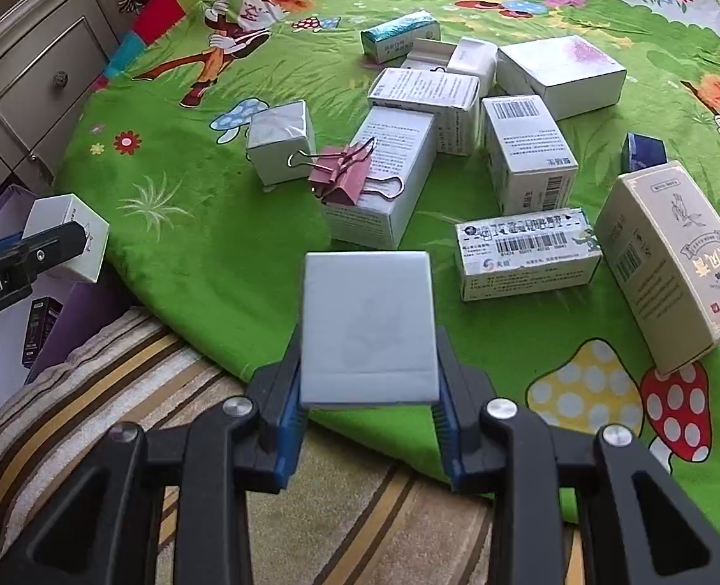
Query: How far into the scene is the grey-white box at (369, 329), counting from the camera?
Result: 9.7 centimetres
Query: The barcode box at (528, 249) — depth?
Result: 17.7 centimetres
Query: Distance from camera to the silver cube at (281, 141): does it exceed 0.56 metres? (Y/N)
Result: N
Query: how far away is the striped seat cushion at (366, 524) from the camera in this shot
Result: 14.1 centimetres
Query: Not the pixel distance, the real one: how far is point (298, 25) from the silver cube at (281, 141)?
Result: 27.2 centimetres
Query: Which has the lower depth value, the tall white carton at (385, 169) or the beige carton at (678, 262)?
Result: The beige carton
